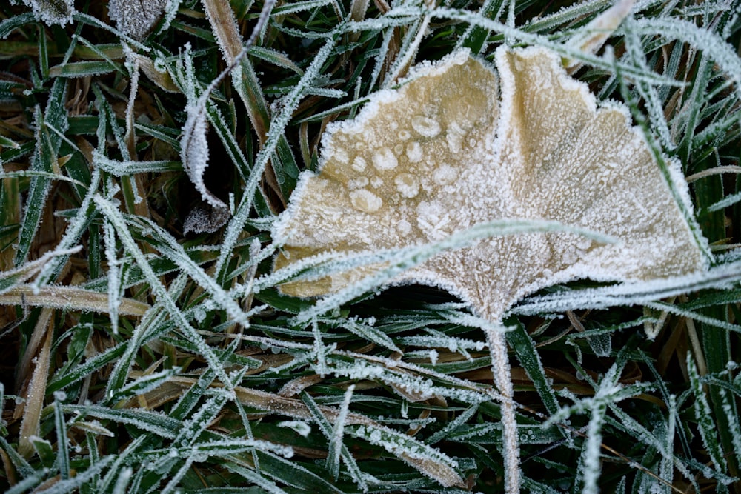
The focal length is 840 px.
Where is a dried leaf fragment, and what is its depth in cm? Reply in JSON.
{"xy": [490, 178], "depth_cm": 13.1}
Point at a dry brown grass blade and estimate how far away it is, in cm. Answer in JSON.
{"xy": [35, 390], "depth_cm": 13.7}
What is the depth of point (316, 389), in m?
0.142
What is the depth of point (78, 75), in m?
0.143
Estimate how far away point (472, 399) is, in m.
0.138
